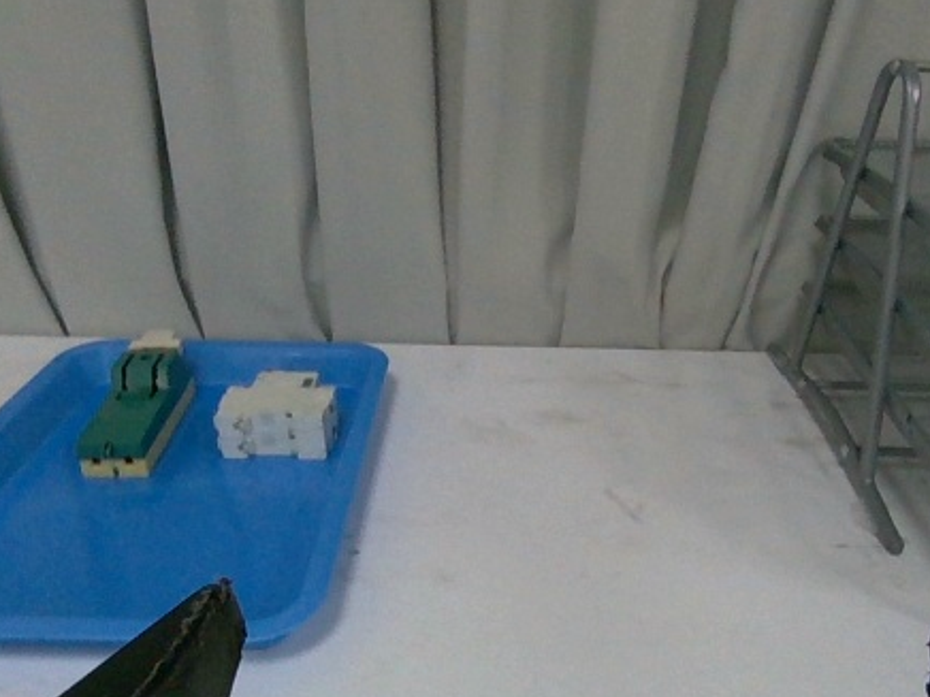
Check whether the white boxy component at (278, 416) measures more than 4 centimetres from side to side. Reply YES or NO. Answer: YES.
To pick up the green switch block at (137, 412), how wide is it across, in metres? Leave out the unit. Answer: 0.054
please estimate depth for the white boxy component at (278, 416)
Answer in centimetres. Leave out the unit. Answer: 58.9
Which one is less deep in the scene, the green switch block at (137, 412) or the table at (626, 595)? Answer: table
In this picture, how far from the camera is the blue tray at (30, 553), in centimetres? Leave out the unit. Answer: 50.9
